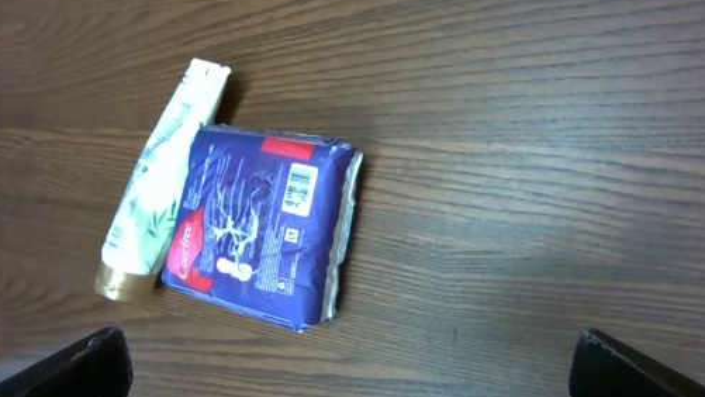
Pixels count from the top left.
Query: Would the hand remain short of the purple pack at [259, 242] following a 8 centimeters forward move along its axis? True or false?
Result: true
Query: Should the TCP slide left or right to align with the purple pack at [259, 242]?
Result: left
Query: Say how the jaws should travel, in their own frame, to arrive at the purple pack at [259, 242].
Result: left: 6.0 centimeters, down: 9.1 centimeters, forward: 19.0 centimeters
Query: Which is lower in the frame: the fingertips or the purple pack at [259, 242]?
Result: the fingertips
